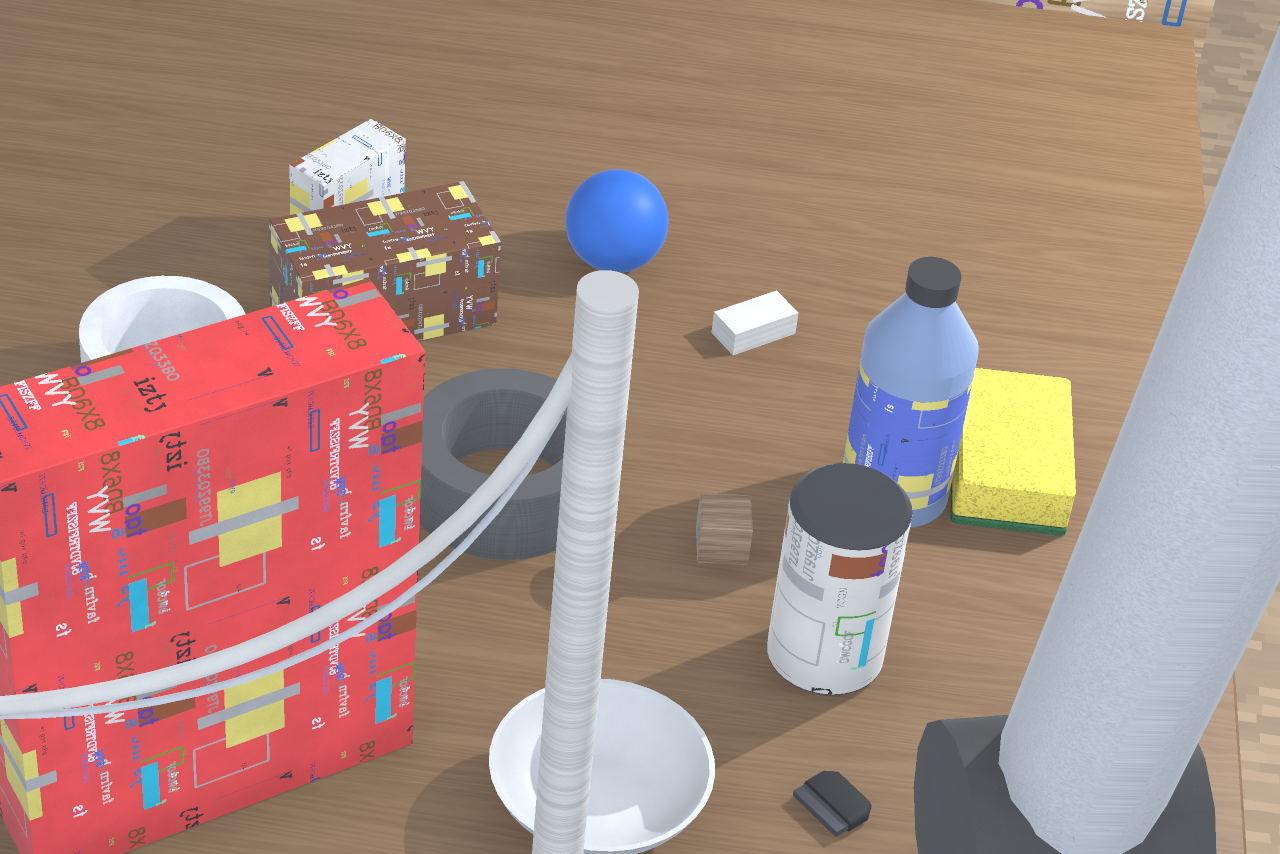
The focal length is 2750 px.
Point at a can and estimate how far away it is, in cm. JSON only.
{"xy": [838, 578], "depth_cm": 146.2}
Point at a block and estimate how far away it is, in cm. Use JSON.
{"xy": [754, 322], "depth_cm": 173.7}
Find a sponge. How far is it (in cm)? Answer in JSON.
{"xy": [1016, 454], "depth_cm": 163.5}
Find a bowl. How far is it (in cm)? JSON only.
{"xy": [629, 772], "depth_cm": 147.0}
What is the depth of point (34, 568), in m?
1.248
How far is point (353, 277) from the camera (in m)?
1.668
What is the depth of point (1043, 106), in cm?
196.9
